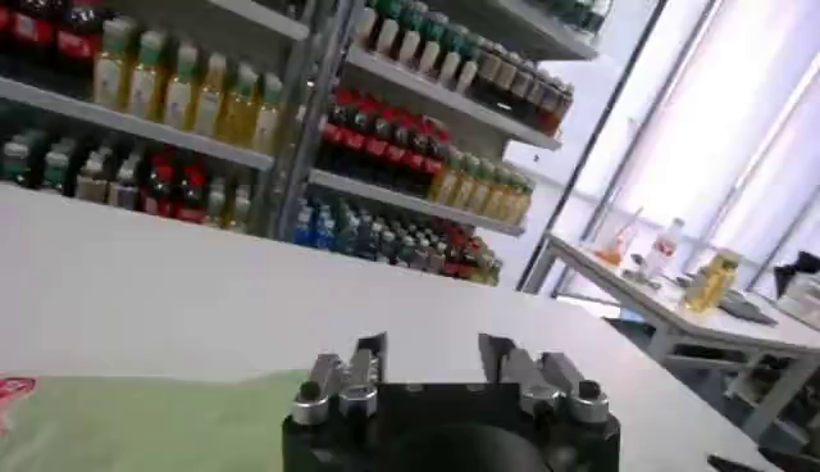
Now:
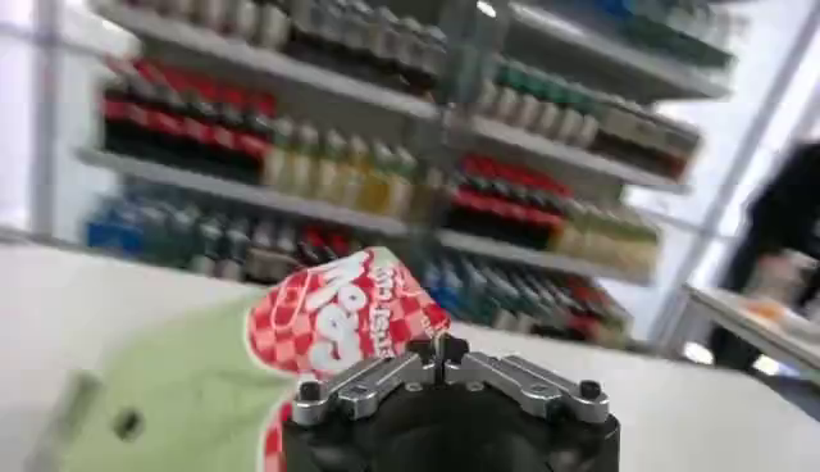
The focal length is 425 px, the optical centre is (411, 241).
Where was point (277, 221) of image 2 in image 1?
[117, 146]
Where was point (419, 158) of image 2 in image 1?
[291, 85]
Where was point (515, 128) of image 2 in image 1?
[394, 65]
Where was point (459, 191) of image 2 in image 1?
[332, 126]
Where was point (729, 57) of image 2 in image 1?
[601, 19]
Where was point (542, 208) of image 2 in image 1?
[420, 152]
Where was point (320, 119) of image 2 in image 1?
[173, 26]
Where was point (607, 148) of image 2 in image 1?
[485, 96]
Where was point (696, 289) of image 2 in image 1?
[560, 240]
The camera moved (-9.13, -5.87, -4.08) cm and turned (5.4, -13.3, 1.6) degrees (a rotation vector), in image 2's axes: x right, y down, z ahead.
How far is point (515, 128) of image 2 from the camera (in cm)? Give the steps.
Match in image 1: (394, 65)
Lens distortion: small
Corrected for the turn = (394, 65) rotated by (-5.4, 13.3, -1.6) degrees = (488, 107)
Disparity in x = 488 - 515 = -27 px
Pixels from centre = 488 - 411 = 77 px
Depth = (focal length * move right - pixels from centre * move ahead) / disparity = (425 * (-9.13) - 77 * (-4.08)) / (-27) = (-3880.25 - (-314.16)) / (-27) = -3566.09 / (-27) = 132.1 cm
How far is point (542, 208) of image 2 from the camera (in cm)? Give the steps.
Match in image 1: (420, 152)
Lens distortion: small
Corrected for the turn = (420, 152) rotated by (-5.4, 13.3, -1.6) degrees = (518, 190)
Disparity in x = 518 - 542 = -24 px
Pixels from centre = 518 - 411 = 107 px
Depth = (focal length * move right - pixels from centre * move ahead) / disparity = (425 * (-9.13) - 107 * (-4.08)) / (-24) = (-3880.25 - (-436.56)) / (-24) = -3443.69 / (-24) = 143.5 cm
